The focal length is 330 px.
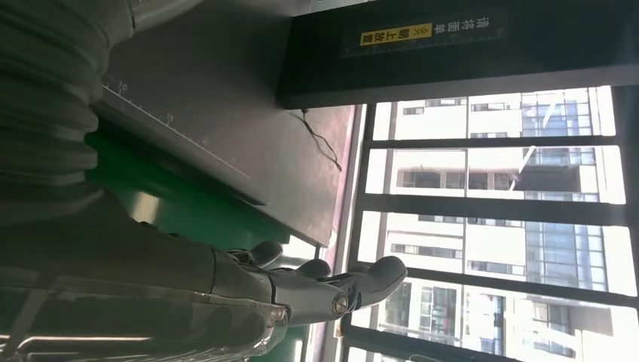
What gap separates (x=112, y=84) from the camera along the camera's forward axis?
24.6 cm

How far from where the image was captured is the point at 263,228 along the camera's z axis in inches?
22.73

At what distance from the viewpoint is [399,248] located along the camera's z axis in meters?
2.585
